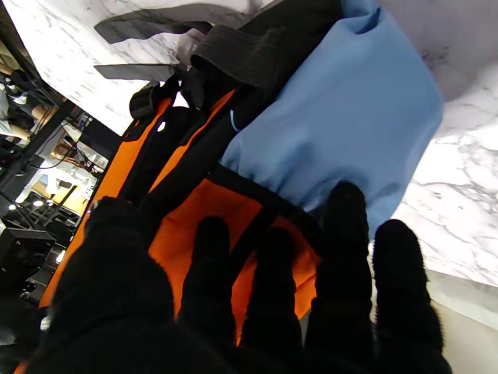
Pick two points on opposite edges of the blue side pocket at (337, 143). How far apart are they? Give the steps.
Actual size ≈ 9.1 cm
Endpoints: (292, 203), (413, 46)
Apparent size = √((413 - 292)² + (203 - 46)²) = 198 px
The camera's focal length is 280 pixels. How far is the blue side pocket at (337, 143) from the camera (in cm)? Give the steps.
Depth = focal length · actual size / apparent size = 280 · 9.1 / 198 = 12.9 cm
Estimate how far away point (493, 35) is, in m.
0.135
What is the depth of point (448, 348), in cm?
54.8
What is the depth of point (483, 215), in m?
0.259
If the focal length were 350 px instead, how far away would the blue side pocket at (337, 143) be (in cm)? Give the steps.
Depth = focal length · actual size / apparent size = 350 · 9.1 / 198 = 16.1 cm
